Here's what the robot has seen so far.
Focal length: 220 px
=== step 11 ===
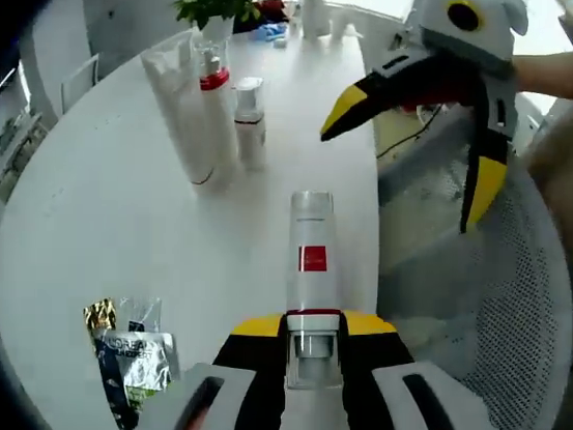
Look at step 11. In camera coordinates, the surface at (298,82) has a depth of 0.427m.
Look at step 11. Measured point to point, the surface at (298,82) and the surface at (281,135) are 0.206m apart.
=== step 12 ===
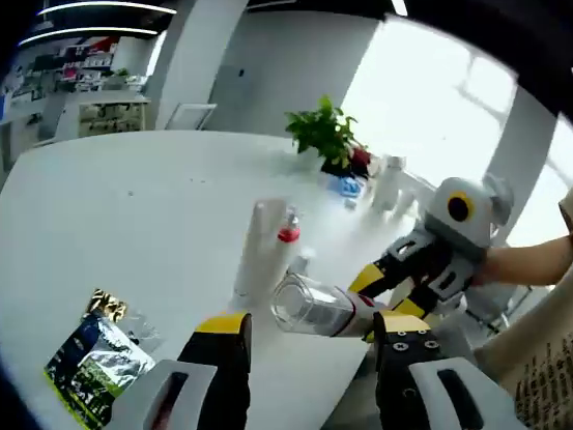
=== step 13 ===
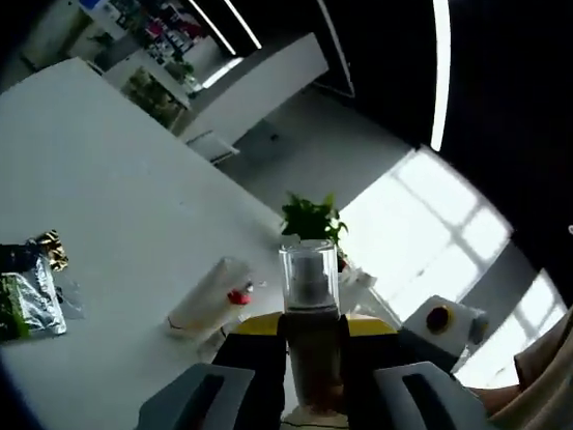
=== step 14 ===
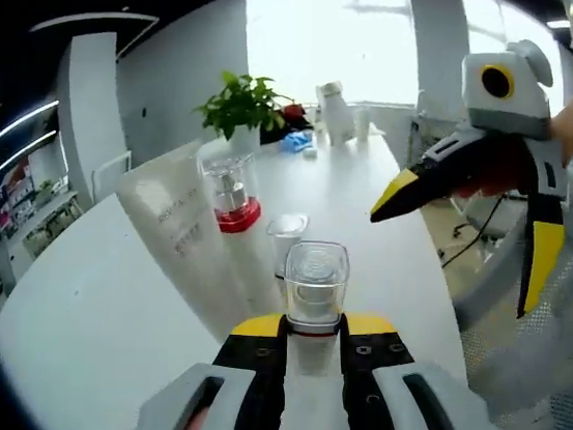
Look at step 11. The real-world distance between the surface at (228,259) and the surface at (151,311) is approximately 0.108m.
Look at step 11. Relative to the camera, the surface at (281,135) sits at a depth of 0.322m.
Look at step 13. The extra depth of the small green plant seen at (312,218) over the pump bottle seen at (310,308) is 0.981m.
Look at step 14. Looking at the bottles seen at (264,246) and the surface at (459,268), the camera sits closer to the bottles seen at (264,246).
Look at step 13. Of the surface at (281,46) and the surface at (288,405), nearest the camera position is the surface at (288,405).
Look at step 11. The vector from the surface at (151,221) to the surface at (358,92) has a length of 0.262m.
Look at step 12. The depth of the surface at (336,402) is 0.214m.
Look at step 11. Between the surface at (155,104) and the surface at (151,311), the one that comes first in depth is the surface at (151,311).
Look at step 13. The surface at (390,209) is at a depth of 2.303m.
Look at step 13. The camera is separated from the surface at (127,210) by 0.371m.
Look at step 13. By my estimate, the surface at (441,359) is 0.123m from the camera.
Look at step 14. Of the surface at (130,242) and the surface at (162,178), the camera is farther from the surface at (130,242).
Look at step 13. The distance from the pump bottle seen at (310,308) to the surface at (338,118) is 3.253m.
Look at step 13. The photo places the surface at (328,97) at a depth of 3.122m.
